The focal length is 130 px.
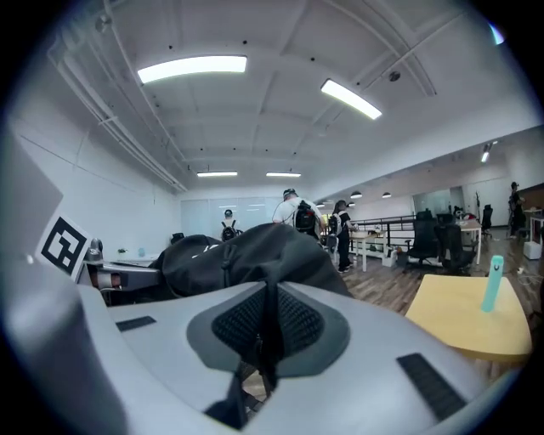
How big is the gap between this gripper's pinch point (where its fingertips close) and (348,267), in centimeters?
324.0

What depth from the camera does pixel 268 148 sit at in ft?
12.840

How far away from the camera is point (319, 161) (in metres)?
4.679

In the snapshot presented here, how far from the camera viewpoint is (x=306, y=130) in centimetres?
314.6

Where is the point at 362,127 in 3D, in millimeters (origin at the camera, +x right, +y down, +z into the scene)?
(2456, -2587, 2716)

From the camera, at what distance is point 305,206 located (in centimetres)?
122.3

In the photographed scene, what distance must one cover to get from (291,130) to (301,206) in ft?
9.986

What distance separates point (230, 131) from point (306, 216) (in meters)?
3.235

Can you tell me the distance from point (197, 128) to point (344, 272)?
16.146 feet

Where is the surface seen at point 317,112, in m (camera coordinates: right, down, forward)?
(1.028, -2.581, 2.489)

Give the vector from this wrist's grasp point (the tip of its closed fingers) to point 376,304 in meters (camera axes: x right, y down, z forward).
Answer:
(1.330, 1.069, 1.118)

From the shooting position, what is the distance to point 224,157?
12.257 feet

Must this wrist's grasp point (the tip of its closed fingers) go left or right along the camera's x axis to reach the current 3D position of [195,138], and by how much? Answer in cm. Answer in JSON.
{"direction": "left", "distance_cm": 220.9}

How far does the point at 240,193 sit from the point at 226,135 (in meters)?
2.171

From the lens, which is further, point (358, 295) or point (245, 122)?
point (245, 122)

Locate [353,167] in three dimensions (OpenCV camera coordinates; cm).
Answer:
(235.0, -154.3, 335.4)

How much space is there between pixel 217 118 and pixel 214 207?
2980mm

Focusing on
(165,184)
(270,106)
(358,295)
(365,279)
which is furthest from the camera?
(165,184)

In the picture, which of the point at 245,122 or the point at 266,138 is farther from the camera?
the point at 266,138

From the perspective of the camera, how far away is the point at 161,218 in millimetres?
3121

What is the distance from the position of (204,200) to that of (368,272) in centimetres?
536.4

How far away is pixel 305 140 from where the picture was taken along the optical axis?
3591mm

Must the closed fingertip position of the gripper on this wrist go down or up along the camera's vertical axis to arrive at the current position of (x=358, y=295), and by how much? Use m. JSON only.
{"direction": "down", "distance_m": 1.091}

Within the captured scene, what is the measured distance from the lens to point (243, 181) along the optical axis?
4.838 metres

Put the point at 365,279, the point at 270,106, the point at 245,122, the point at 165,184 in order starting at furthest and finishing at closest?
the point at 165,184, the point at 245,122, the point at 270,106, the point at 365,279

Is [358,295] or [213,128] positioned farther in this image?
[213,128]

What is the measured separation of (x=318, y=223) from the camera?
1.303 metres
